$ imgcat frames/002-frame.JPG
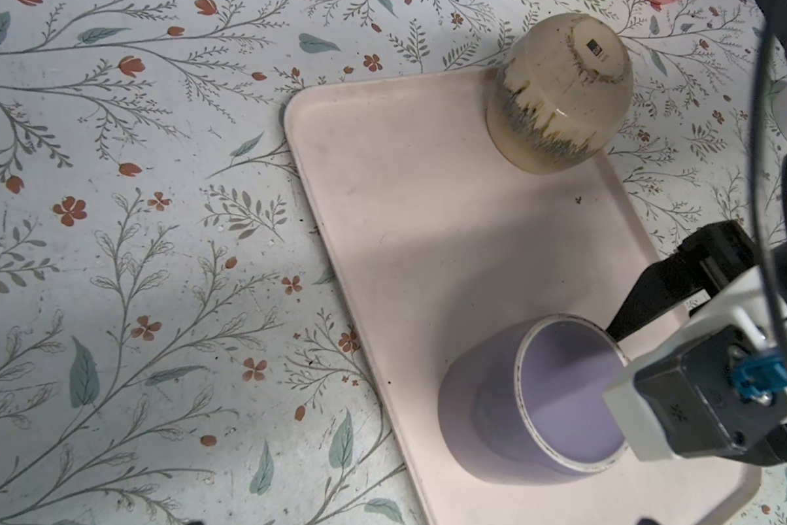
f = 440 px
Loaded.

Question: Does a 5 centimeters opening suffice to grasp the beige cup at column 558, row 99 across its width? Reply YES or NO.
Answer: NO

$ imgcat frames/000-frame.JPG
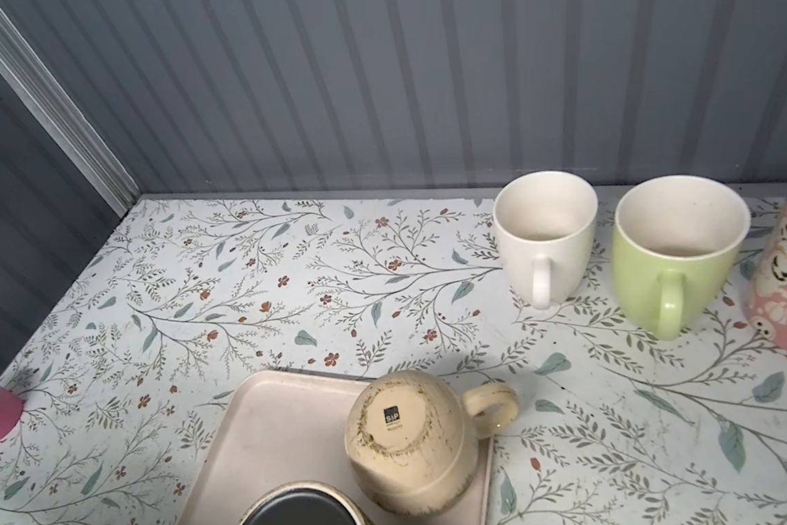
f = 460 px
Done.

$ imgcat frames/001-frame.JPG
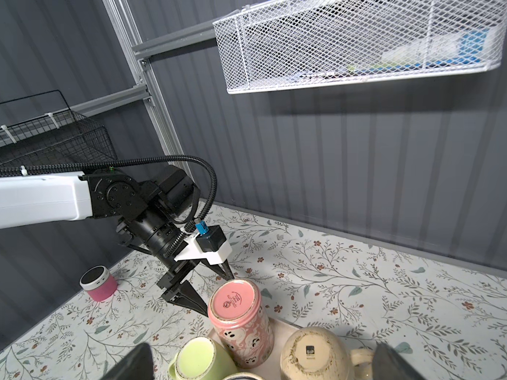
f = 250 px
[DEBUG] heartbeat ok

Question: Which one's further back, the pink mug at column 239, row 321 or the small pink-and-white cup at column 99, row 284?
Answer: the small pink-and-white cup

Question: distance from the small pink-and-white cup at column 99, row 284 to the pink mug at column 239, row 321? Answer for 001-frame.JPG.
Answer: ~43.0 centimeters

